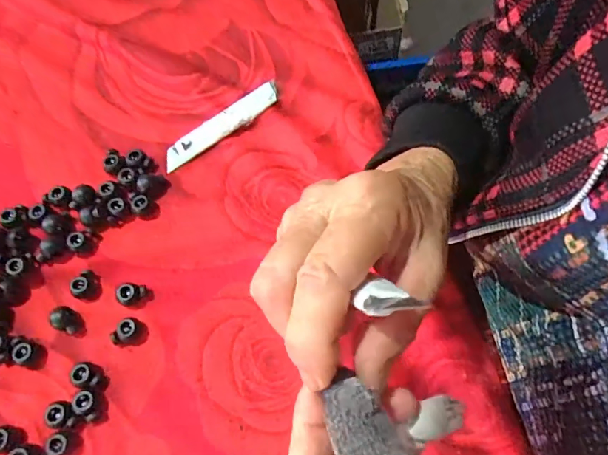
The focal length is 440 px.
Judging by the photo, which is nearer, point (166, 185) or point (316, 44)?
point (166, 185)

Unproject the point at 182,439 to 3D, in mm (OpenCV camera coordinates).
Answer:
(-72, 126, 263)

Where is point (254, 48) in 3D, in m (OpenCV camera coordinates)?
(-0.042, -0.151, 0.373)

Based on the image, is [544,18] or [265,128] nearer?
[544,18]

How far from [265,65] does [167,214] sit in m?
0.15

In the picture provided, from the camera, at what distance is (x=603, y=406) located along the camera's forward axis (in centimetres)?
18.6

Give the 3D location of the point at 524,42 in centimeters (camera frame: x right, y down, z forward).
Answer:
(13.3, -11.2, 26.8)

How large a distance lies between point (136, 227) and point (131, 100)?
0.11m

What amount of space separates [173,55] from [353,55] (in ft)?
0.49

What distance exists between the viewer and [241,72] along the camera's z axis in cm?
36.7

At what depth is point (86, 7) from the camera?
393mm

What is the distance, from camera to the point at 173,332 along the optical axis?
0.956ft

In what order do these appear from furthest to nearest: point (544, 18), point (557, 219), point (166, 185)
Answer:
point (166, 185) > point (544, 18) > point (557, 219)

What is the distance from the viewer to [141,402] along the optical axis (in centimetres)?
27.2

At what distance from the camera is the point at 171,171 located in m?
0.33

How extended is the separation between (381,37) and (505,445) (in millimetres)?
615

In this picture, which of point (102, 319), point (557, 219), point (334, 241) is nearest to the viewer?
point (334, 241)

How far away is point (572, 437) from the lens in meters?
0.20

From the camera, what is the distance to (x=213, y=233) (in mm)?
315

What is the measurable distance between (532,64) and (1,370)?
14.97 inches

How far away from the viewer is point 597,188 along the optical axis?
0.17 metres

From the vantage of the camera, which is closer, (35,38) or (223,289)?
(223,289)

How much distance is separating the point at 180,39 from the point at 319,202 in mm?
274
